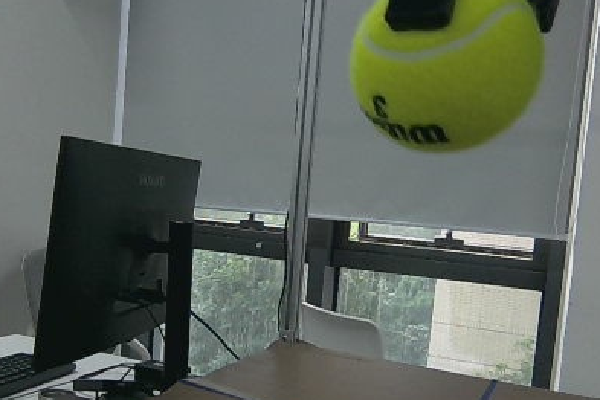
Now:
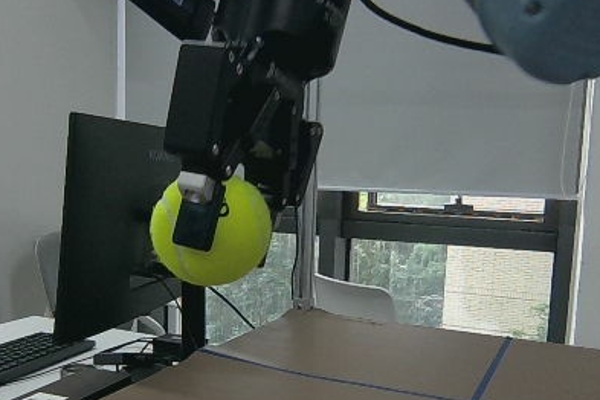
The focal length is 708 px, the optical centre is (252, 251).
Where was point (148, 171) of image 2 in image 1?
[139, 196]
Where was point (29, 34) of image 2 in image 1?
[28, 50]
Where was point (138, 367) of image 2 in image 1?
[118, 395]
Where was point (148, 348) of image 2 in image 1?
[130, 375]
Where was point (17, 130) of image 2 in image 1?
[10, 145]
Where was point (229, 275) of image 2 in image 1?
moved
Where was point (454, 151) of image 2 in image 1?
[446, 187]
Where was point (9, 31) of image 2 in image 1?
[8, 47]
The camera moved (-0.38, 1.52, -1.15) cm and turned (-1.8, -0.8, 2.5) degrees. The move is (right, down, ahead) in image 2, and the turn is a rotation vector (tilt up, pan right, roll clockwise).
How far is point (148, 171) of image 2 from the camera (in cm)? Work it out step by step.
In image 1: (139, 196)
Lens distortion: small
With the camera's turn undone = (139, 196) rotated by (1.8, 0.8, -2.5) degrees = (146, 178)
Disparity in y = 178 - 171 = 7 px, too small to triangulate
Depth by eye ≈ 114.3 cm
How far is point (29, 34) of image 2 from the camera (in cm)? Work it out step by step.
In image 1: (28, 50)
Lens distortion: small
With the camera's turn undone = (28, 50) rotated by (1.8, 0.8, -2.5) degrees = (28, 37)
Disparity in y = 37 - 34 = 3 px, too small to triangulate
Depth by eye ≈ 237.0 cm
